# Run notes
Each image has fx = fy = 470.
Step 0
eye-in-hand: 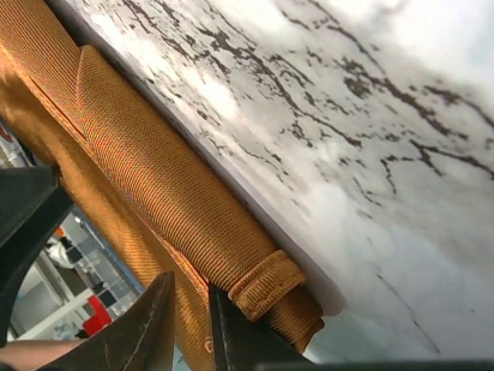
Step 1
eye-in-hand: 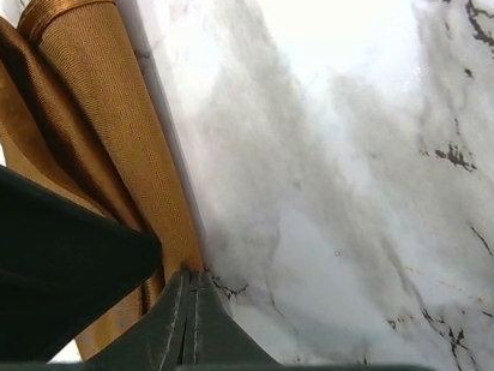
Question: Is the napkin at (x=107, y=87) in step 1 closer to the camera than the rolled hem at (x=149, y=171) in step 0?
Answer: Nope

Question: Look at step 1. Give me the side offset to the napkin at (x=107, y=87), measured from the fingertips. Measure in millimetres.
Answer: Left: 26 millimetres

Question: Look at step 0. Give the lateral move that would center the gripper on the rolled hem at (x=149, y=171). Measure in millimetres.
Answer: Left: 8 millimetres

